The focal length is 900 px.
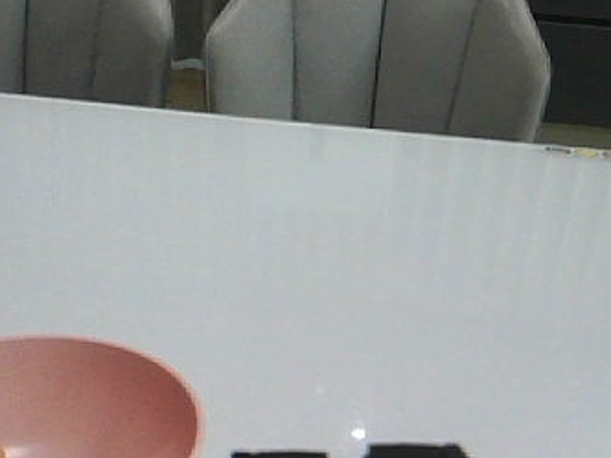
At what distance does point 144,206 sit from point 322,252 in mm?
148

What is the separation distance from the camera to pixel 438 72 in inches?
50.77

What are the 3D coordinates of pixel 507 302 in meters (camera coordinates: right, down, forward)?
(0.132, 0.048, 0.589)

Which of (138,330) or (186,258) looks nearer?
(138,330)

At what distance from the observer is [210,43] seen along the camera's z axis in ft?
4.051

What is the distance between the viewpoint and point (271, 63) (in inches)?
50.16

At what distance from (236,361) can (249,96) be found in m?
0.805

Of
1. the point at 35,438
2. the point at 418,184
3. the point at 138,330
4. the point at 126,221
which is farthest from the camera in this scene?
the point at 418,184

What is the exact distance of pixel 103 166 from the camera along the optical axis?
2.508 feet

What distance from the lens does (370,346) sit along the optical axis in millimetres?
523

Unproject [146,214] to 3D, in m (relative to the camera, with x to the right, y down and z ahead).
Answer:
(-0.119, -0.011, 0.680)

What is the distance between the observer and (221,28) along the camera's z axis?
123.6 cm

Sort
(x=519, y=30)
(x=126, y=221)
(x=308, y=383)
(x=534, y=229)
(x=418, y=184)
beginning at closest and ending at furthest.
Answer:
(x=308, y=383)
(x=126, y=221)
(x=534, y=229)
(x=418, y=184)
(x=519, y=30)

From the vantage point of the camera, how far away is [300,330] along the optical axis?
0.536 meters

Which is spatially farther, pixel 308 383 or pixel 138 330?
pixel 138 330

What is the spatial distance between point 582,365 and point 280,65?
0.845m

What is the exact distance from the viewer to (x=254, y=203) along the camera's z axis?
716mm

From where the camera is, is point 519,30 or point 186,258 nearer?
point 186,258

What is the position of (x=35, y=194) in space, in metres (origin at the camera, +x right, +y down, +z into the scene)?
(-0.205, -0.026, 0.699)

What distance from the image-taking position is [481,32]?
1253mm

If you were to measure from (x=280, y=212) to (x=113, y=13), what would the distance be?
2.316 feet

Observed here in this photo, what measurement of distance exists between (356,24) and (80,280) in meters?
0.833

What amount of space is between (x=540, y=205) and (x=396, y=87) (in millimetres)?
591
